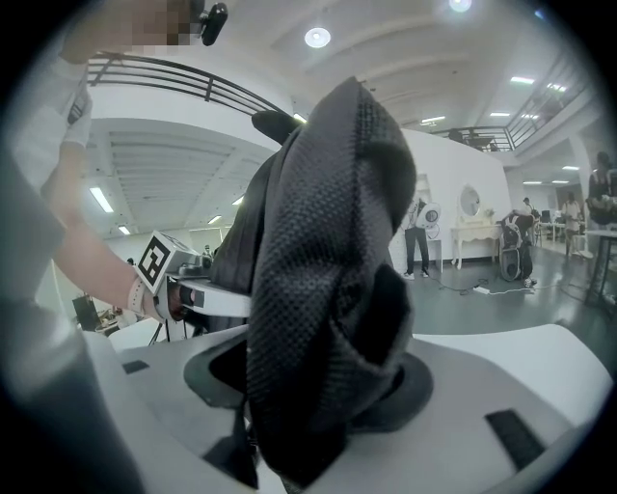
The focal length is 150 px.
- I want to know how far the backpack fabric at (318, 270) is from the camera. Round it.
- It's roughly 8 cm from the lens.
- From the camera, how far is the spot at (355, 124)? Round it.
- Looks like 7 cm.
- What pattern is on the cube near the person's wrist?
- A black-and-white square marker
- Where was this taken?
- It was taken in a large indoor room with white walls, ceiling lights and a railed upper level.
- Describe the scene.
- A large piece of black, textured fabric fills the middle of a fisheye view. On the left, a person in a light top reaches in with a device bearing a black-and-white marker. Behind them is a bright, open room with a white table, an oval mirror and other people in the background.
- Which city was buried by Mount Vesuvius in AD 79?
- Pompeii was buried by the eruption of Mount Vesuvius in AD 79.
